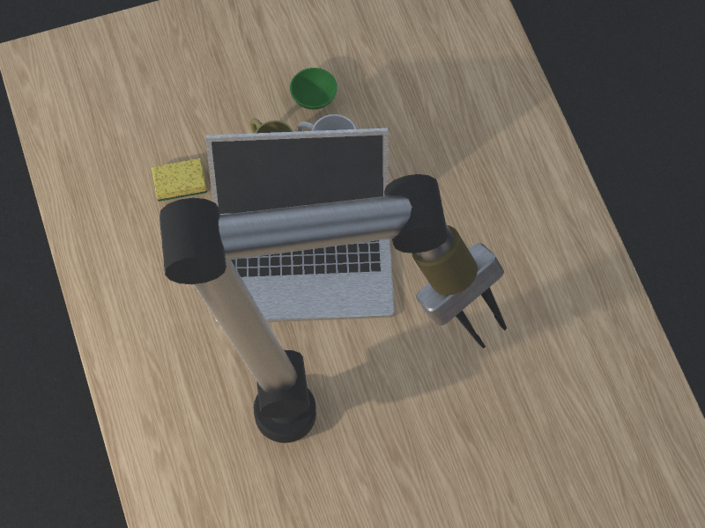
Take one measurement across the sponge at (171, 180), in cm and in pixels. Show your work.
Physical span ≈ 8.7 cm
Edges: (154, 184), (203, 175)
Apparent span = √((203 − 154)² + (184 − 175)²) = 50 px
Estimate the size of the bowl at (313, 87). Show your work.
Physical span ≈ 8.0 cm
Edges: (297, 103), (329, 72)
Apparent span = √((329 − 297)² + (103 − 72)²) = 45 px
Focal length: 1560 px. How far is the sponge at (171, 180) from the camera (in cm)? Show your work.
Depth = focal length × physical span ÷ apparent span = 1560 × 8.7 ÷ 50 = 271.4 cm
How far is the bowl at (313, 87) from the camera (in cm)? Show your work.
Depth = focal length × physical span ÷ apparent span = 1560 × 8.0 ÷ 45 = 277.3 cm
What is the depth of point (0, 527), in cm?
318.8
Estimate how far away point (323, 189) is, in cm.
265.9
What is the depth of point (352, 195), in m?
2.672
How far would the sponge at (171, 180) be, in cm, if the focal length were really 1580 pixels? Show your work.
Depth = focal length × physical span ÷ apparent span = 1580 × 8.7 ÷ 50 = 274.9 cm
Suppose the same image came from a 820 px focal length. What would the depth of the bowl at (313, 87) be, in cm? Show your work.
Depth = focal length × physical span ÷ apparent span = 820 × 8.0 ÷ 45 = 145.8 cm
